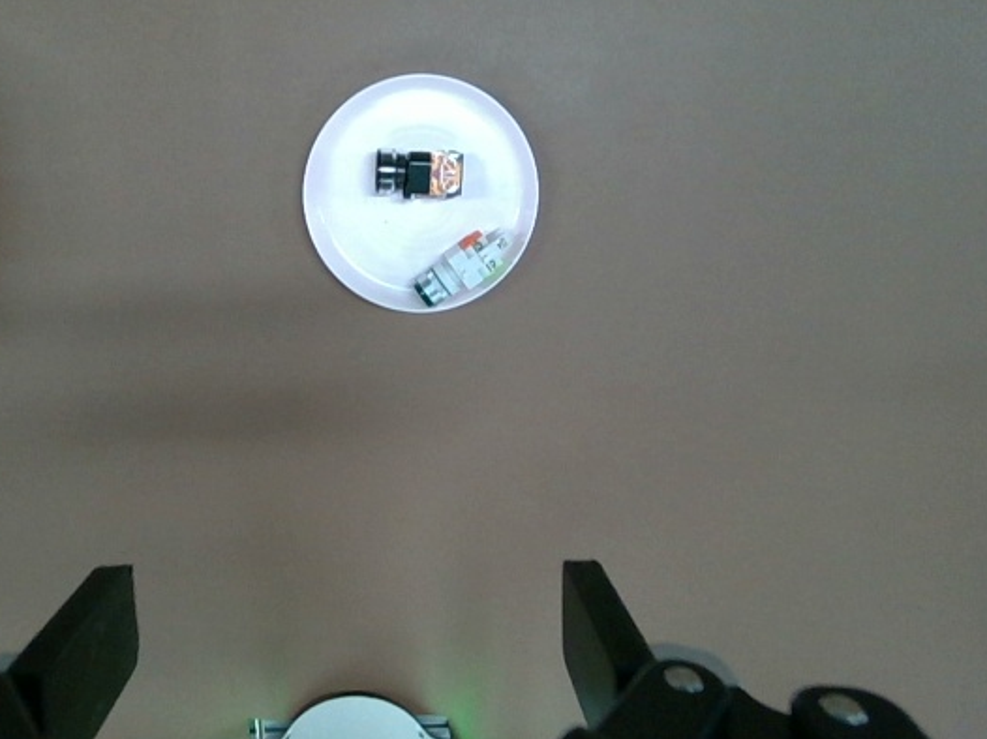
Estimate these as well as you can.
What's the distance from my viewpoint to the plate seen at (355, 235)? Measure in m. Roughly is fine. 0.59
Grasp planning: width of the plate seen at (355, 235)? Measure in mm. 184
